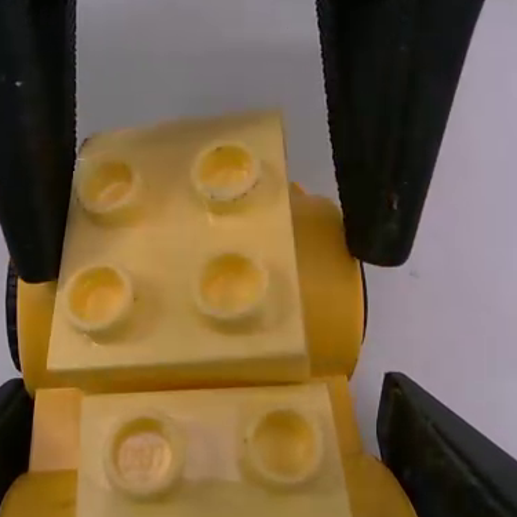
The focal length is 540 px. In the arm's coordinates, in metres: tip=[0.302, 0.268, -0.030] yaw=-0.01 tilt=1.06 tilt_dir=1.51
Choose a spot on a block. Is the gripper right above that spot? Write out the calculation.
Block: at (179, 297)
Going straight down, the gripper lands at: (205, 408)
Error right in the image ~ -0.006 m
Error up in the image ~ 0.005 m
Image right, in the arm's axes = (cos(yaw), sin(yaw)) = (cos(-0.01), sin(-0.01)) = (1.000, -0.010)
Image up, in the arm's axes = (-sin(yaw), cos(yaw)) = (0.010, 1.000)
Move = error right * image right + error up * image up = -0.006 * (1.000, -0.010) + 0.005 * (0.010, 1.000) = (-0.006, 0.005) m
Goal = tip + move = (0.302, 0.268) + (-0.006, 0.005) = (0.296, 0.273) m
Distance to move = sqrt((-0.006)**2 + 0.005**2) = 0.008 m
Lined up (within 0.02 m)? 0.008 < 0.02, so yes
